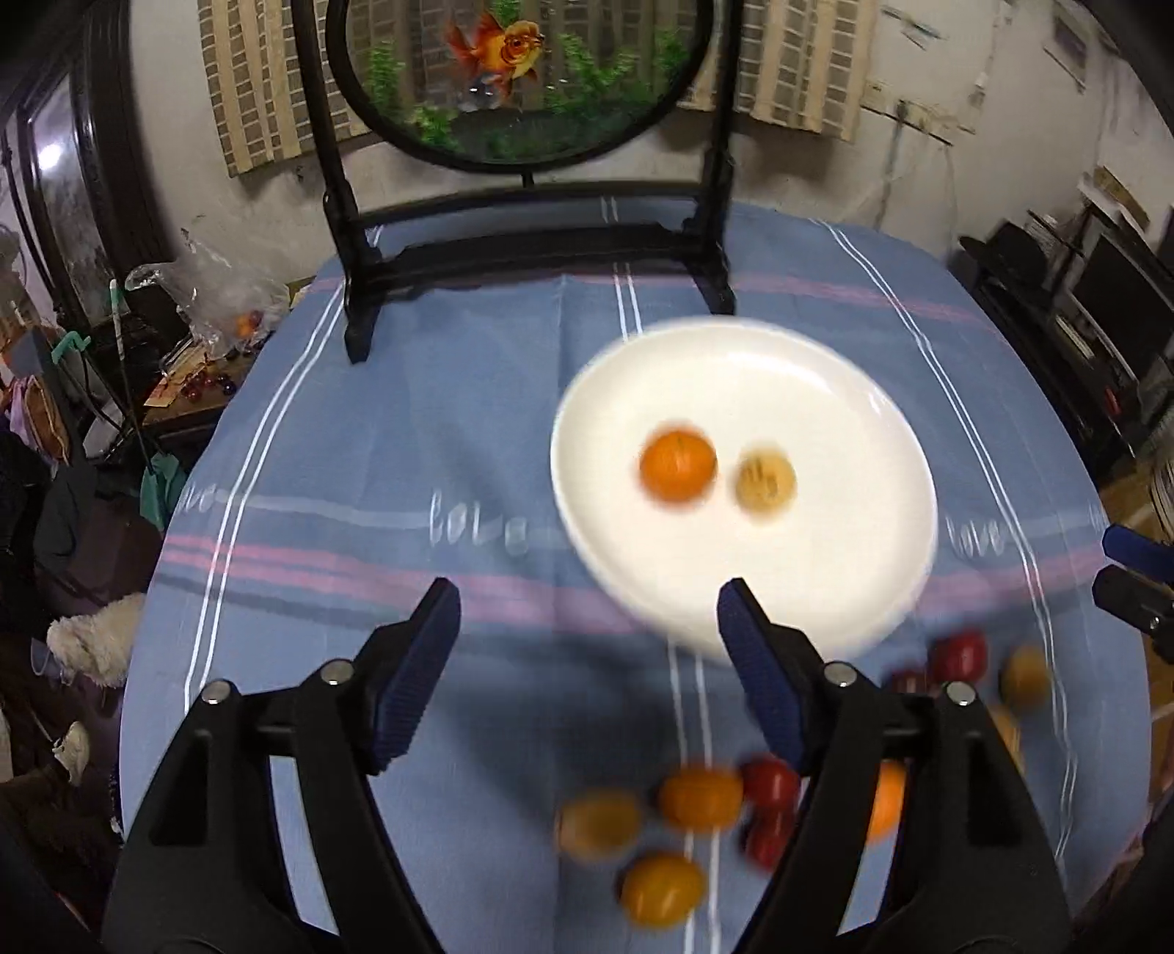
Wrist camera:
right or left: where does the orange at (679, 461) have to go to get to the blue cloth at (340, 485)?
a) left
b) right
a)
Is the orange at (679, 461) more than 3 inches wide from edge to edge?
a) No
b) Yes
a)
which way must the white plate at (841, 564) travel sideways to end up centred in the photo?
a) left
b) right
a)
